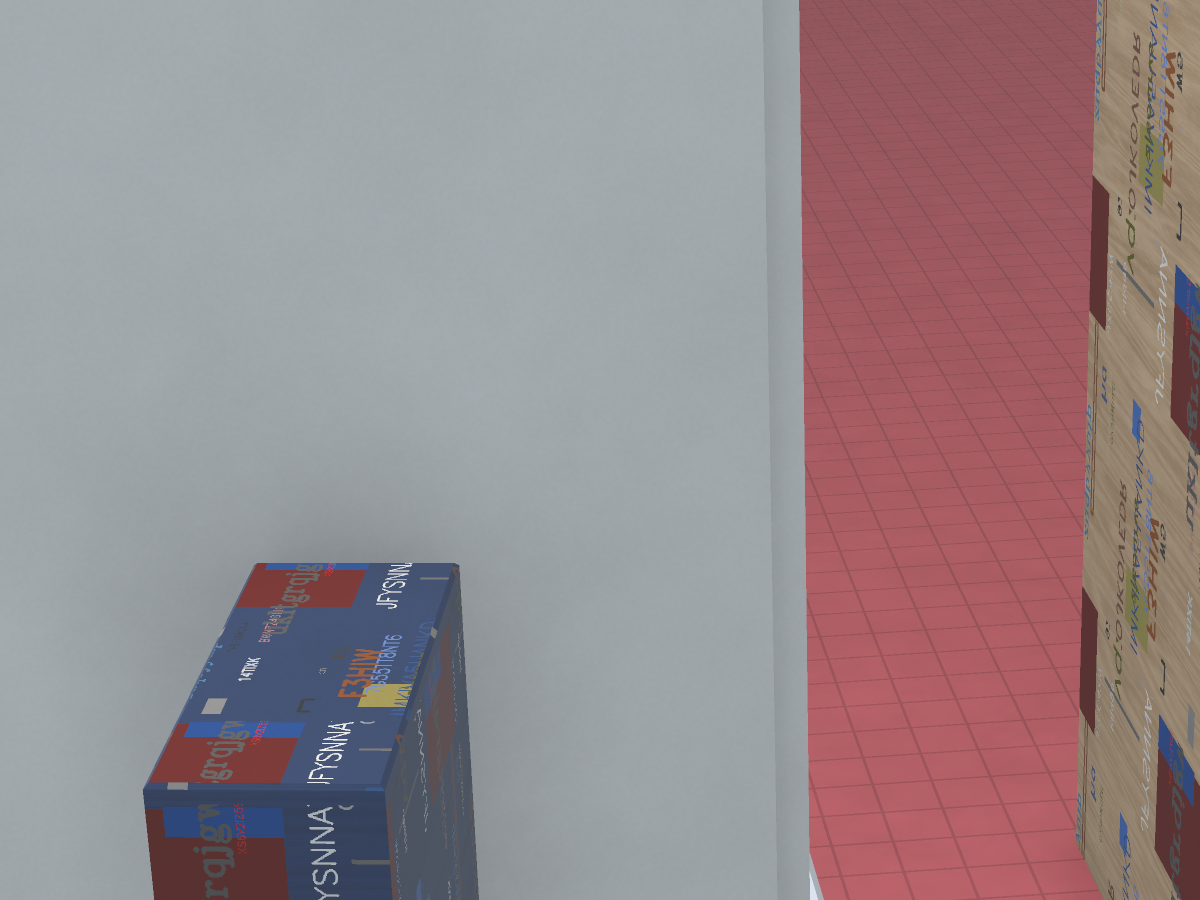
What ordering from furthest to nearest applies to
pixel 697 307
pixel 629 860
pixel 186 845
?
pixel 629 860 → pixel 697 307 → pixel 186 845

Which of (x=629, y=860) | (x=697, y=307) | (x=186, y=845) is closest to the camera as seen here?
(x=186, y=845)

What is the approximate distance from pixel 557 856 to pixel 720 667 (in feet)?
0.16

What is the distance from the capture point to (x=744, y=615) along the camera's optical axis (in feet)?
1.79

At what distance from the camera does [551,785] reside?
0.55 m

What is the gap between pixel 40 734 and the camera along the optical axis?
1.734 feet

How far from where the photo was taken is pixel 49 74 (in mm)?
487

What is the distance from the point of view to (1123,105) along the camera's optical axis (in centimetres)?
182.1

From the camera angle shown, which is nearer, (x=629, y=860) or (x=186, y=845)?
(x=186, y=845)

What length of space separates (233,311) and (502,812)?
11.3 centimetres

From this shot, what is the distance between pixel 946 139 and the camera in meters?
3.94

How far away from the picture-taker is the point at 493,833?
1.811 ft

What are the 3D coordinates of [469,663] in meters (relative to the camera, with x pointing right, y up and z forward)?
(-0.024, -0.040, 0.539)

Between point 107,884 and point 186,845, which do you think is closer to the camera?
point 186,845

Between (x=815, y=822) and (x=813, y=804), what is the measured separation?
28 millimetres

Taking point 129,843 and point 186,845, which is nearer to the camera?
point 186,845

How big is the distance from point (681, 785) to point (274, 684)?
0.12m

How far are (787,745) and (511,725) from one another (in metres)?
0.06

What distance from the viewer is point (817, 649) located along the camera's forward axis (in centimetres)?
241.9

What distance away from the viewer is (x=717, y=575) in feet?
1.78

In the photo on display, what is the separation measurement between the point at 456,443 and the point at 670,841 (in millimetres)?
94

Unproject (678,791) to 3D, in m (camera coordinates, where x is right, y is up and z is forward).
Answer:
(0.015, -0.066, 0.556)

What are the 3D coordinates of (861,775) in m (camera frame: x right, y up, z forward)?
(0.200, -0.249, 2.204)
